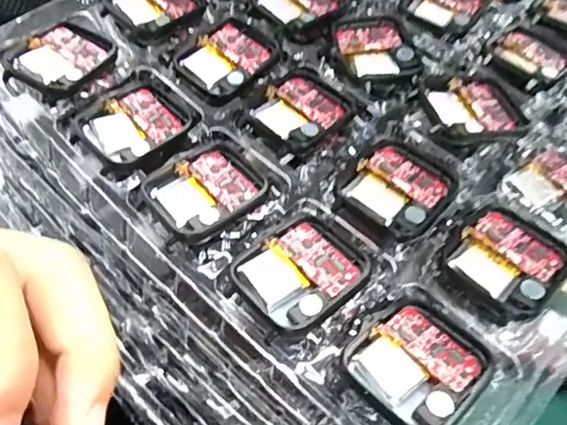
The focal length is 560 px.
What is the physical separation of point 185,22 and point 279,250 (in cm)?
13.1

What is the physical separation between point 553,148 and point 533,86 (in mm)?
30

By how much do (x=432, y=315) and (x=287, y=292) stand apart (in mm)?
50

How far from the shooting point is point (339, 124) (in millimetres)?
238

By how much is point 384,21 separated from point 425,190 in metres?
0.103

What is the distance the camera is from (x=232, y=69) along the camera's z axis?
0.829ft

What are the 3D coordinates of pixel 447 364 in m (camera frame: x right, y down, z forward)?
(0.051, 0.048, 0.187)

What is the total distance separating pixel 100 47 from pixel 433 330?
0.616 ft

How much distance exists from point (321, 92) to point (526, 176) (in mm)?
96

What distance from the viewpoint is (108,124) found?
23.2cm

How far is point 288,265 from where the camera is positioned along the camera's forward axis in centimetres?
20.4

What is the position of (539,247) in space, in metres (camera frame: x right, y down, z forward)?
(0.093, 0.012, 0.216)

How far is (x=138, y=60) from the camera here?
25.9cm

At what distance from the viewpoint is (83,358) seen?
0.137 metres

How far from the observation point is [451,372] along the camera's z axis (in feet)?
0.608

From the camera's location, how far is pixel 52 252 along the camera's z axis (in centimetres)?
15.0

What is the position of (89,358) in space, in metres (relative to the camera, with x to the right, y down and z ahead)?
(-0.049, 0.036, 0.137)

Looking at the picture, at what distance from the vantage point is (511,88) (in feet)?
0.865
